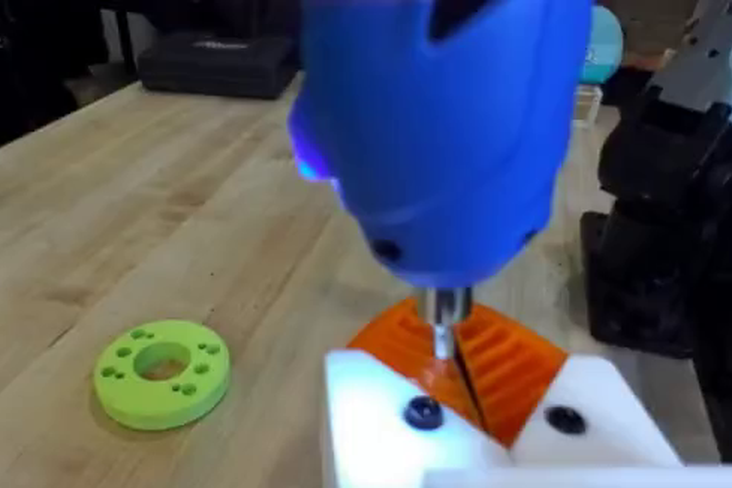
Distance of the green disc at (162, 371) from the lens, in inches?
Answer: 15 in.
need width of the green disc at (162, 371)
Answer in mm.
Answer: 87 mm.
